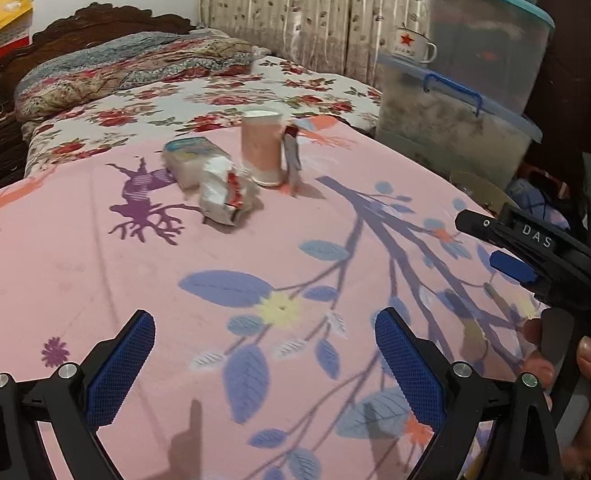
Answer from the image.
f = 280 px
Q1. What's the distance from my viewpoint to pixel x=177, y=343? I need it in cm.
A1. 16.7cm or so.

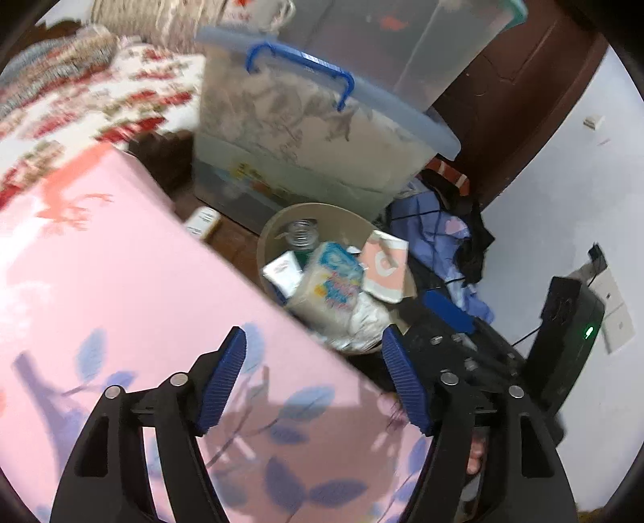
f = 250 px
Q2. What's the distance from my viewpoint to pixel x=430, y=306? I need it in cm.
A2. 22.3cm or so.

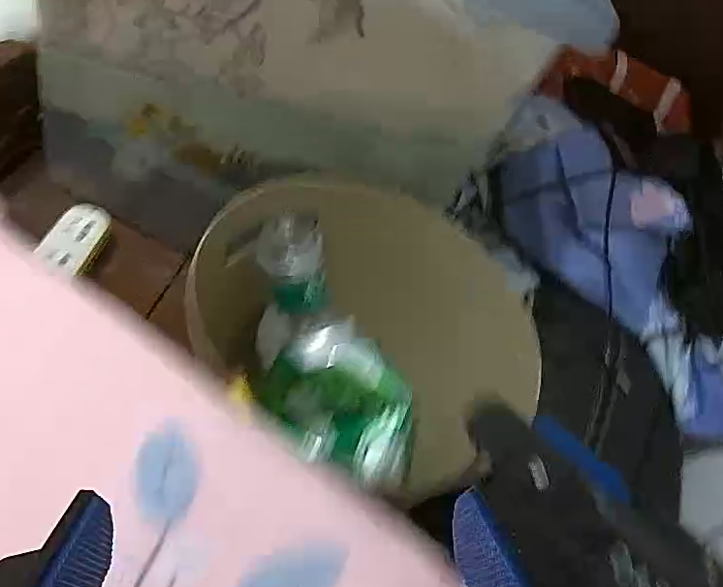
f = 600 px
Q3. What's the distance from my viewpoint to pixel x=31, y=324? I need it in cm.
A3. 24.0cm or so.

